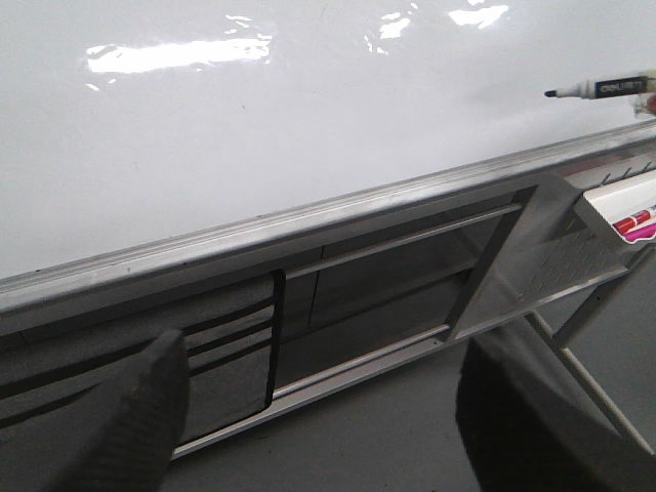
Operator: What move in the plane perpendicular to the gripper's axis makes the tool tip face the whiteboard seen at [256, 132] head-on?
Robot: 4.4 centimeters left, then 1.2 centimeters up
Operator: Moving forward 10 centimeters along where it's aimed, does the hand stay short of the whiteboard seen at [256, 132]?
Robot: Yep
